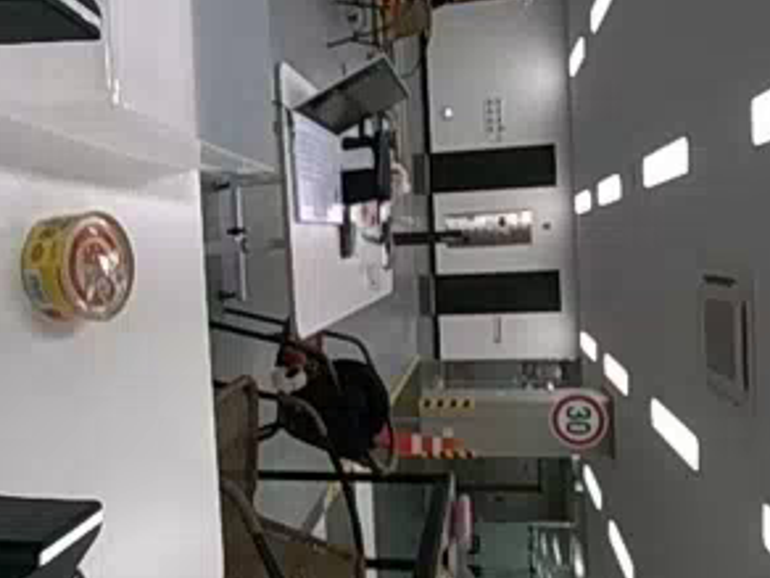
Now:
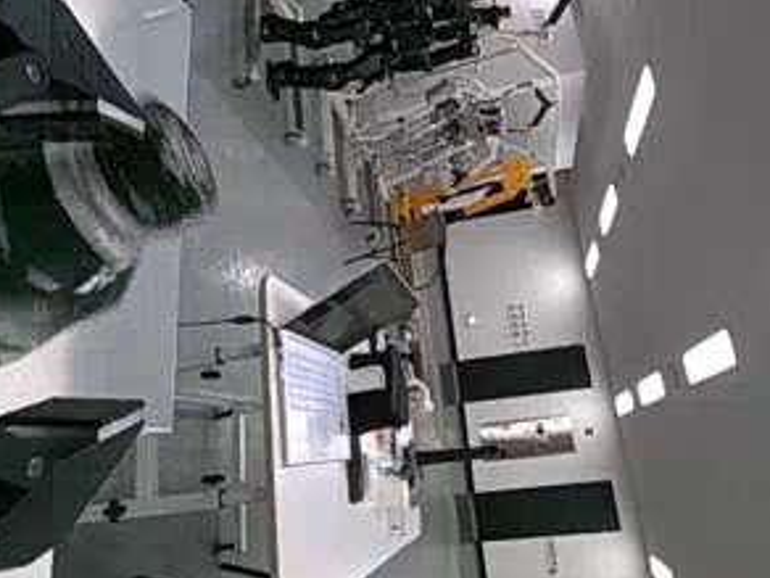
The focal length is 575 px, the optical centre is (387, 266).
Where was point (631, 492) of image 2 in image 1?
[575, 280]
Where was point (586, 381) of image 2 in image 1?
[551, 179]
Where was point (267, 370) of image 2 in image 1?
[282, 144]
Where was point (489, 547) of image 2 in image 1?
[444, 320]
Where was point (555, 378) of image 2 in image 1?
[522, 175]
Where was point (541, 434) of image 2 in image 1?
[503, 226]
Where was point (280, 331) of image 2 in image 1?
[292, 112]
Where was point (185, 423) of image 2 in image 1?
hidden
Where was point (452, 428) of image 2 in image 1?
[419, 216]
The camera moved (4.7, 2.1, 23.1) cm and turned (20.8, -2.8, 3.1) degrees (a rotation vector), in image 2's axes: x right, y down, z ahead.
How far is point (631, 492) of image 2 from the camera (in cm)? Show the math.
In image 1: (575, 280)
Lens distortion: small
Corrected for the turn = (575, 280) rotated by (-20.8, 2.8, -3.1) degrees = (629, 490)
Shift in x = 629 − 631 = -2 px, too small to triangulate
Depth ≈ 639.9 cm
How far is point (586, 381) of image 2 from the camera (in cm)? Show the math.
In image 1: (551, 179)
Lens distortion: small
Corrected for the turn = (551, 179) rotated by (-20.8, 2.8, -3.1) degrees = (584, 381)
Shift in x = 584 − 586 = -2 px, too small to triangulate
Depth ≈ 653.5 cm
